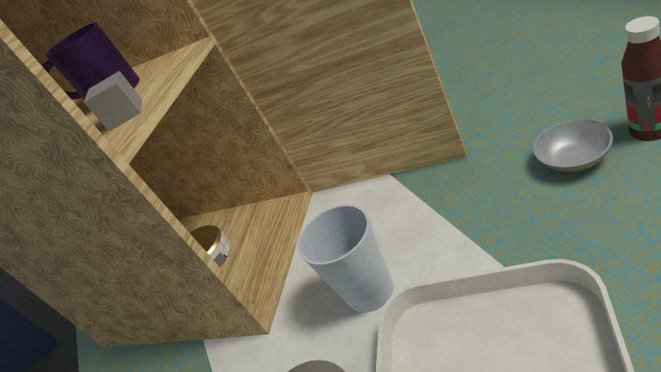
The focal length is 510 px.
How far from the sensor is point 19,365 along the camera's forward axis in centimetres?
188.0

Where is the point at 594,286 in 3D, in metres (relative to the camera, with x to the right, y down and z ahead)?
(0.249, 0.095, 0.480)

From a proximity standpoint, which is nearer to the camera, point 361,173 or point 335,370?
point 335,370

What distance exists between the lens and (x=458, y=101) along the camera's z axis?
0.829m

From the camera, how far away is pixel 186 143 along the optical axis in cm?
78.6

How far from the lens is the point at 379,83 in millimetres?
661

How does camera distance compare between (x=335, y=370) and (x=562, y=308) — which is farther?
(x=335, y=370)

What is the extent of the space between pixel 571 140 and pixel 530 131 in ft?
0.218

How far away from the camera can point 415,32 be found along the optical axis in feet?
1.990

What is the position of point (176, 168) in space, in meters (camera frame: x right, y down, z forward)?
(-0.251, -0.029, 0.829)

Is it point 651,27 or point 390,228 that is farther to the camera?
point 390,228

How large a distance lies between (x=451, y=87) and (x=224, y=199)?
431 millimetres

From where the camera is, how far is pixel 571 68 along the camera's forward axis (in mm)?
766

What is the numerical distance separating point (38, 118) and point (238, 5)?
0.903ft

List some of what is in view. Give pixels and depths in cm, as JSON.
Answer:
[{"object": "bottle", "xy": [646, 80], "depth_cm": 55.1}, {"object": "bowl", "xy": [573, 145], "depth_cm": 64.3}, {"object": "mug", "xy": [88, 60], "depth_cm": 58.3}, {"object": "cup", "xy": [353, 269], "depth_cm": 53.7}]

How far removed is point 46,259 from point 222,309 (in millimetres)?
223

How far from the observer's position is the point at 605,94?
27.25 inches

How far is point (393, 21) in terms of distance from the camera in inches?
23.67
